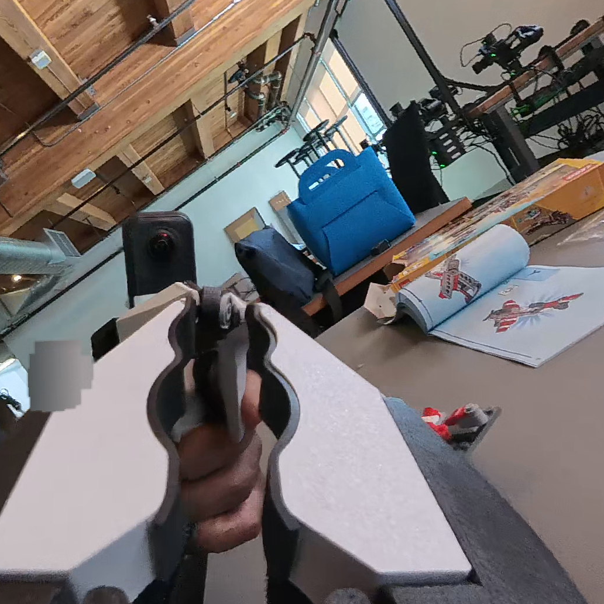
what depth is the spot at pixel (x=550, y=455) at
0.277 m.
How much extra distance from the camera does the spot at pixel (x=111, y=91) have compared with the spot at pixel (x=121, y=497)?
4.694 m.
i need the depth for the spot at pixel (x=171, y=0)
4.108 m.
